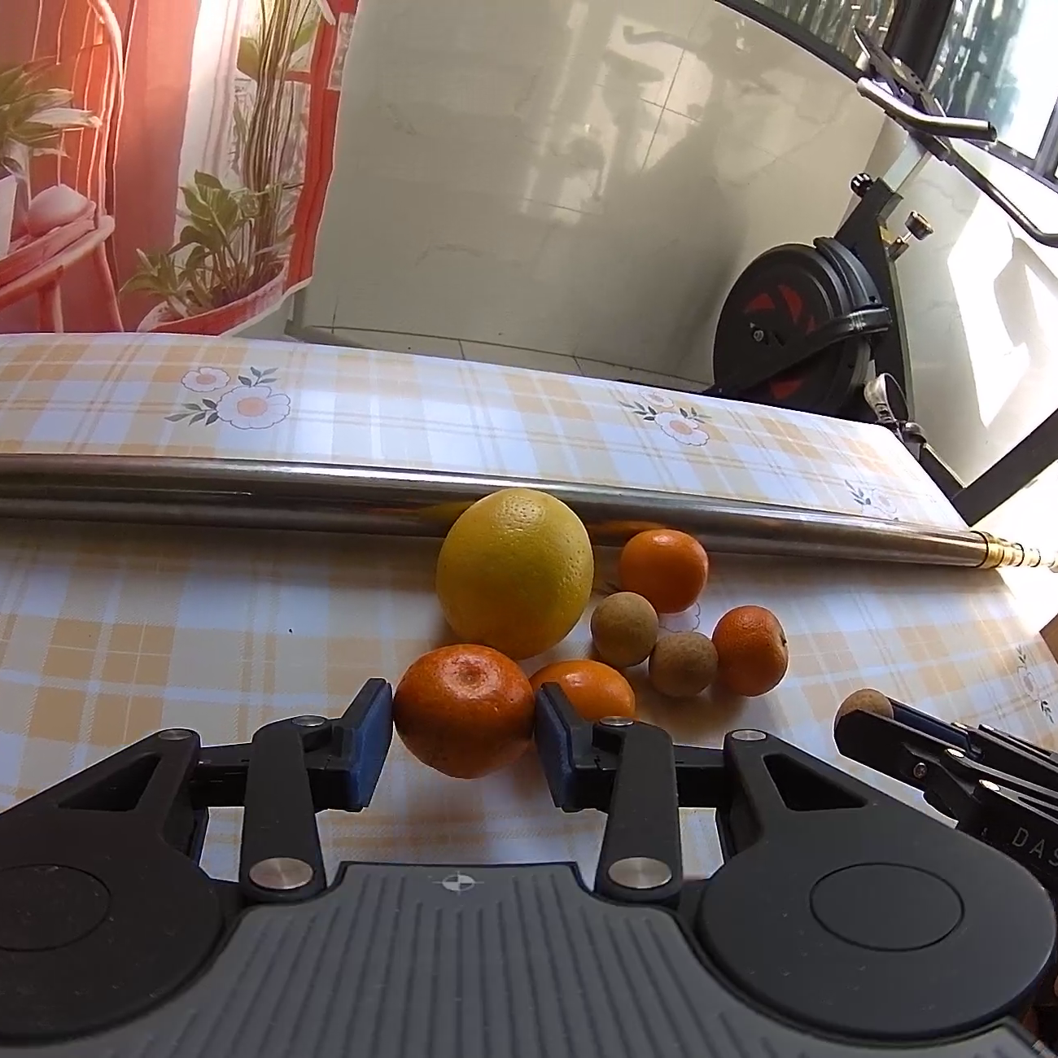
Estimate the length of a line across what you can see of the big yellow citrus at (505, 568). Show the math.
Actual size ≈ 5.4 cm
Edges: (442, 545), (589, 598)
Size in pixels = √((589 − 442)² + (598 − 545)²) = 156 px
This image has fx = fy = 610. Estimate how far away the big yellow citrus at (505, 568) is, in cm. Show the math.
Depth = focal length × actual size / size in pixels = 610 × 5.4 / 156 = 21.1 cm
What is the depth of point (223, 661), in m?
0.198
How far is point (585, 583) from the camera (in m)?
0.209
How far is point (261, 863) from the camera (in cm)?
6.2
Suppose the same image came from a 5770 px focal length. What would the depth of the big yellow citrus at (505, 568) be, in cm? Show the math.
Depth = focal length × actual size / size in pixels = 5770 × 5.4 / 156 = 199.7 cm
